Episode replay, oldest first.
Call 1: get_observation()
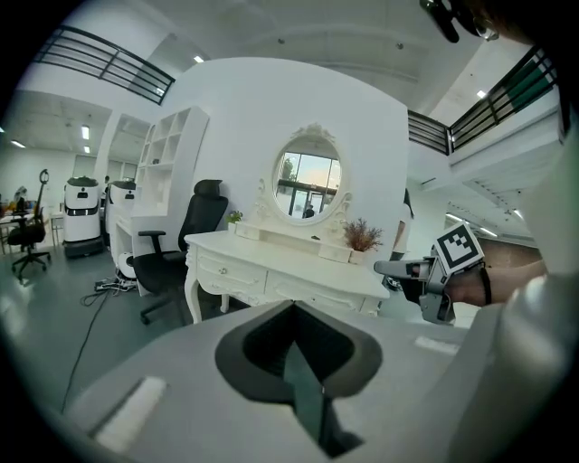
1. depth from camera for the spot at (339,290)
17.6 in.
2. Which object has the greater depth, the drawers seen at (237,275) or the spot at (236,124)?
The spot at (236,124).
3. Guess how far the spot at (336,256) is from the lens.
28.9 in.
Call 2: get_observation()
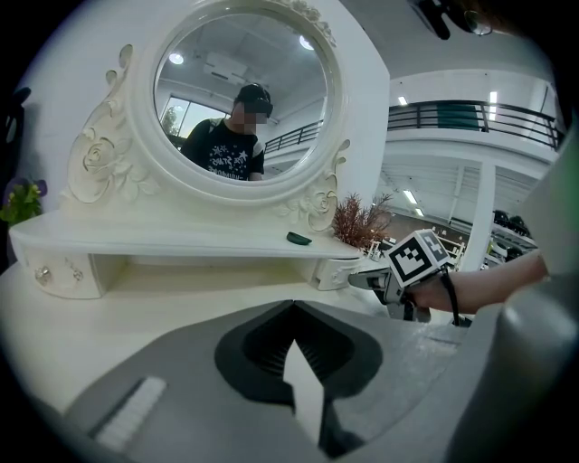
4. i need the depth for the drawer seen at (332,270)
11.8 in.
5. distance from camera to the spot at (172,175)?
6.8 in.
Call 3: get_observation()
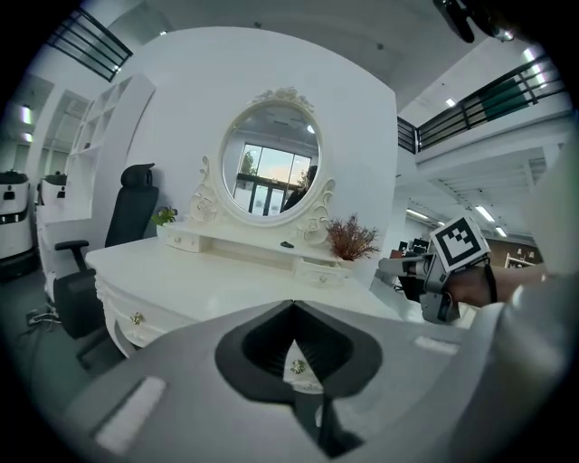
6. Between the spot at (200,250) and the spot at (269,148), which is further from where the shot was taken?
The spot at (269,148).
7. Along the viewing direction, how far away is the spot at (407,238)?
118.6 in.
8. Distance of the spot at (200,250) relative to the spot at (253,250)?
8.8 in.
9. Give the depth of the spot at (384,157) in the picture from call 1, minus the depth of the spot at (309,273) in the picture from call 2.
16.9 in.
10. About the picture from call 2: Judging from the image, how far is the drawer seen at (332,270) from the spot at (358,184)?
15.8 in.
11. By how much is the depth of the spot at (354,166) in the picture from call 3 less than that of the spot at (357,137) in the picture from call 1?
6.4 in.
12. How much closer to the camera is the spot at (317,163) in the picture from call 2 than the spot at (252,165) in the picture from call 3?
10.2 in.
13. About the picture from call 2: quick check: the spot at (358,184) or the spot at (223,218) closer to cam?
The spot at (223,218).
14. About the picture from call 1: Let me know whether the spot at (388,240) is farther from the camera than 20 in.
Yes.
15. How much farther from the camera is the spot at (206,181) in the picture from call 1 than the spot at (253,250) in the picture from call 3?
17.9 in.
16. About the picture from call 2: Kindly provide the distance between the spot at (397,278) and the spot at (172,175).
15.6 in.
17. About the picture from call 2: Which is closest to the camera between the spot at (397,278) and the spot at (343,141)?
The spot at (397,278).
